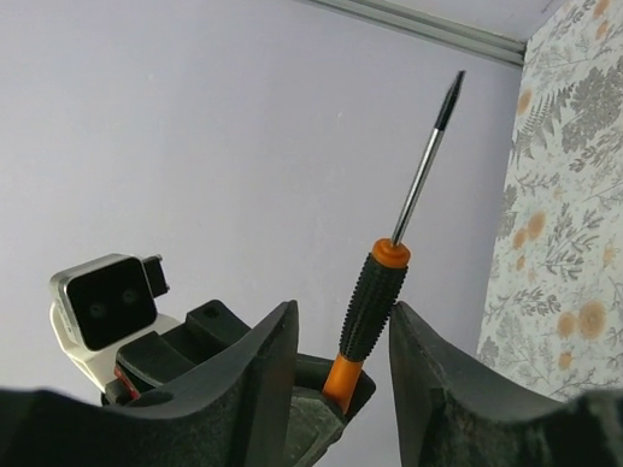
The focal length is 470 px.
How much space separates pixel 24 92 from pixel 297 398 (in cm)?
76.5

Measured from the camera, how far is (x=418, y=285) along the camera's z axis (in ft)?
2.43

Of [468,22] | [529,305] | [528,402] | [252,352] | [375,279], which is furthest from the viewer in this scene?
[468,22]

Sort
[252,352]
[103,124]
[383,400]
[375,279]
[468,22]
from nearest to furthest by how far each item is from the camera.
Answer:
[252,352], [375,279], [383,400], [103,124], [468,22]

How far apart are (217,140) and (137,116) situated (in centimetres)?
12.5

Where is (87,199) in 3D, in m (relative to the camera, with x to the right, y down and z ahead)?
(-0.330, -0.050, 0.722)

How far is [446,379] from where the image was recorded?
0.270ft

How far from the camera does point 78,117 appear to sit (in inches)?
29.28

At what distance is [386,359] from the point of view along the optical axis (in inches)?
28.04

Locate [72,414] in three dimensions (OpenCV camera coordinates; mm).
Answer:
(-17, 13, 35)

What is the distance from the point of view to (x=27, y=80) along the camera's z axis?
748 mm

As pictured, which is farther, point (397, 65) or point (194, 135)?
point (397, 65)

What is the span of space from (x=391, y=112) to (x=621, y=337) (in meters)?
0.51

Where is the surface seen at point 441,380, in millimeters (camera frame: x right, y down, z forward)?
(23, 26, 82)

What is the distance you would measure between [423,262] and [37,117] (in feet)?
2.06

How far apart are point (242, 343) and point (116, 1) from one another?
0.83 metres

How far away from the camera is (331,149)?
76.9cm

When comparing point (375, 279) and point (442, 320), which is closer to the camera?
point (375, 279)

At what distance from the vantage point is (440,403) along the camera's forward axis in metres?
0.07

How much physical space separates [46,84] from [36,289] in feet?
1.02

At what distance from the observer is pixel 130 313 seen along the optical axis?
26.1cm

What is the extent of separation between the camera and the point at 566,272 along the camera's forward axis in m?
0.51

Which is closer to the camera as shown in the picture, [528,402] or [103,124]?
[528,402]
